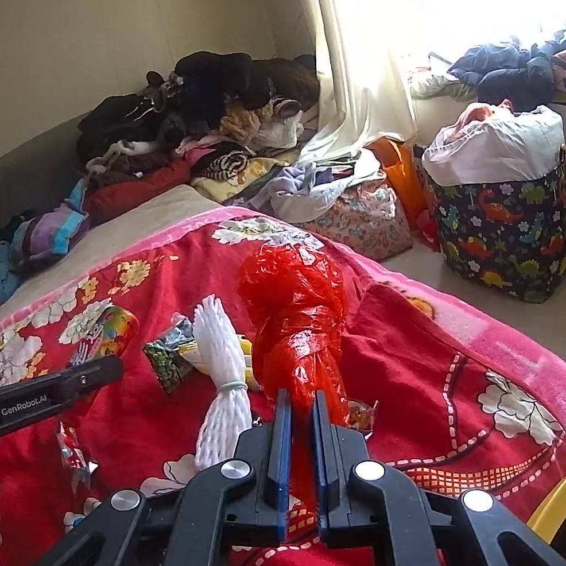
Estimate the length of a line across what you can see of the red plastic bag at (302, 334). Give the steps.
True size ≈ 3.9 cm
Endpoints: (255, 335), (342, 334)
Apparent size = √((342 - 255)² + (335 - 334)²) = 87 px
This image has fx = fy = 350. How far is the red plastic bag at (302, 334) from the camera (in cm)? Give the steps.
Distance from the camera = focal length · true size / apparent size = 350 · 3.9 / 87 = 15.7 cm
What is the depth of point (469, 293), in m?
1.156
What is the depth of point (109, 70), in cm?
164.8
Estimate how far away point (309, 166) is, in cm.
143.0
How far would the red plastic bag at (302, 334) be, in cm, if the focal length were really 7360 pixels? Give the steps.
Distance from the camera = focal length · true size / apparent size = 7360 · 3.9 / 87 = 329.9 cm
